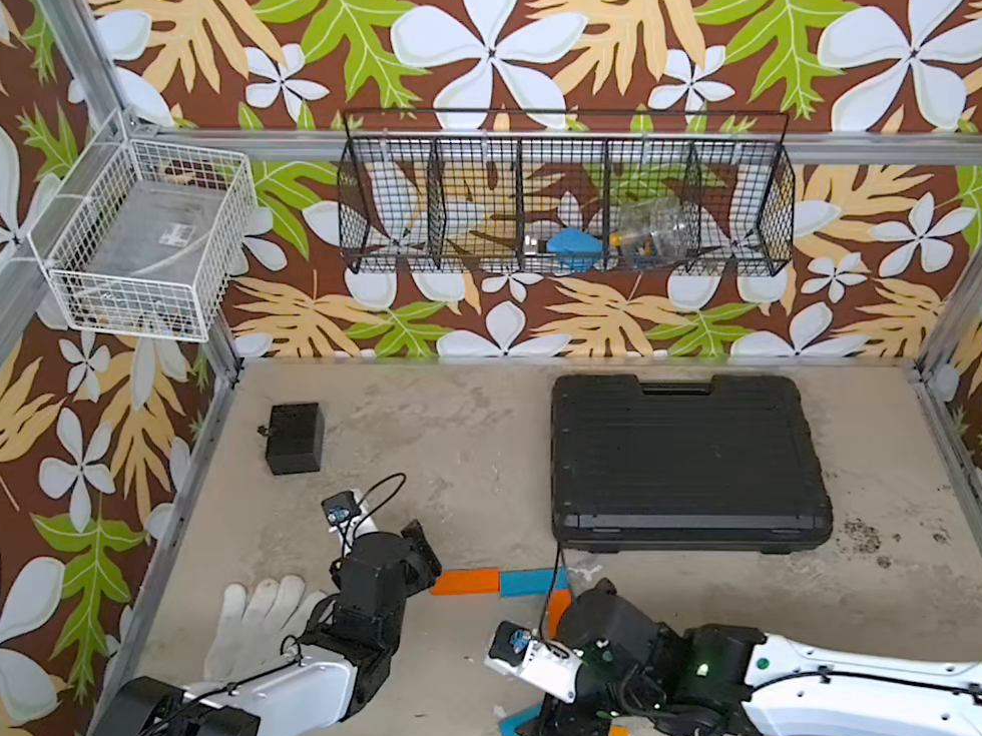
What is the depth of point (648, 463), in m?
1.007
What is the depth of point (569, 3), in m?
0.834
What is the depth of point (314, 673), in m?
0.604
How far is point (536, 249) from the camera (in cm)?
96.2
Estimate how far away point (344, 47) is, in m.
0.867
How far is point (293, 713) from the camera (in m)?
0.564
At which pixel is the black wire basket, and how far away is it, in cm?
(457, 190), 98.1 cm
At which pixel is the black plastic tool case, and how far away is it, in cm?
(726, 462), 100.8 cm
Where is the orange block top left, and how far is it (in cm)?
(464, 581), 98.5 cm
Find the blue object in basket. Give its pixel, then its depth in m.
(576, 248), 0.964 m
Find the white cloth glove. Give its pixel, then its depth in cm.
(251, 628), 92.7 cm
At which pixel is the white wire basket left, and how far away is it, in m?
(139, 249), 0.861 m
